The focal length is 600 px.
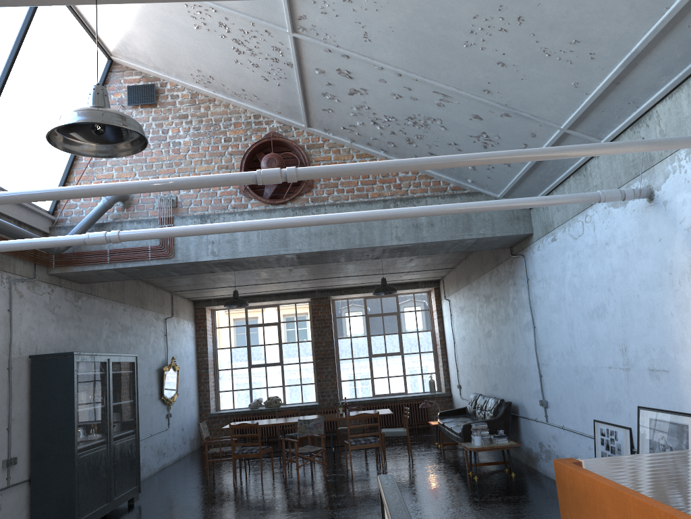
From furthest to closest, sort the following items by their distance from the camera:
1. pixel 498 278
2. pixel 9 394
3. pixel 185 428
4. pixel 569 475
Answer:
1. pixel 185 428
2. pixel 498 278
3. pixel 9 394
4. pixel 569 475

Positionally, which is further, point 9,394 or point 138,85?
point 138,85

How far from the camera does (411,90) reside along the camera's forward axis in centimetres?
642

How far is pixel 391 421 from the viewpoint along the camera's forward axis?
1586 cm

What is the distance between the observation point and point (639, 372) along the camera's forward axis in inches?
225

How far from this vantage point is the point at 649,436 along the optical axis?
5517 mm

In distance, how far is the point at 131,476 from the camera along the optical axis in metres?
9.27

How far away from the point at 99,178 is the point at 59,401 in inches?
125

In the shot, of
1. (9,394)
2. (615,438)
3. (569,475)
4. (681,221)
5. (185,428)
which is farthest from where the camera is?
(185,428)

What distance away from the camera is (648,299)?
17.8ft

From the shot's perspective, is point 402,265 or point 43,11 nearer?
point 43,11

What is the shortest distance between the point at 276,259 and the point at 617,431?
4894 mm

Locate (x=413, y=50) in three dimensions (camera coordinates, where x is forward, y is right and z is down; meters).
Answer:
(5.65, 0.65, -1.97)

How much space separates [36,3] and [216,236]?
5118 mm

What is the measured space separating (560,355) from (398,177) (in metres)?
3.28

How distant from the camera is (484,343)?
470 inches

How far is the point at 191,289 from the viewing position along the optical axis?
1433cm

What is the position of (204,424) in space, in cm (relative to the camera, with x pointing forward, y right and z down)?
(1139, -269, 313)

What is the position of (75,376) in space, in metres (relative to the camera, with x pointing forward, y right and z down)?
(7.61, -3.44, 1.49)

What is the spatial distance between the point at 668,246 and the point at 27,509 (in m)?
7.68

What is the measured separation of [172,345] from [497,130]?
33.1 ft

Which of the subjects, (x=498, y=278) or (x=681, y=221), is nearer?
(x=681, y=221)

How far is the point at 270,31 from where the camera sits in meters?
6.33
